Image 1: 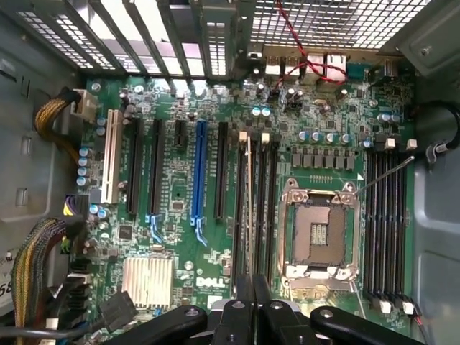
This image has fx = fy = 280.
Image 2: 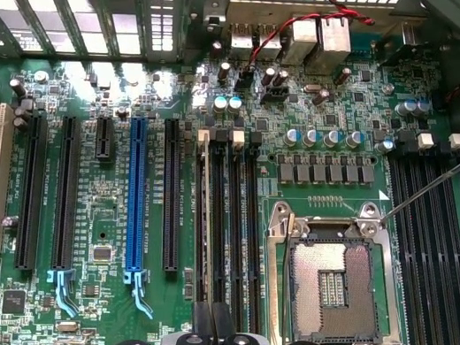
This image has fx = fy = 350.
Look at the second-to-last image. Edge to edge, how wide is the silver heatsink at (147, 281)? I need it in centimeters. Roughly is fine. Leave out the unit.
4
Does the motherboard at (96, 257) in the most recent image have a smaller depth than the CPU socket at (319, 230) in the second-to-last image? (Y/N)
Y
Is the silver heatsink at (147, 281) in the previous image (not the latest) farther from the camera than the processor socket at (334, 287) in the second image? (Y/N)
Y
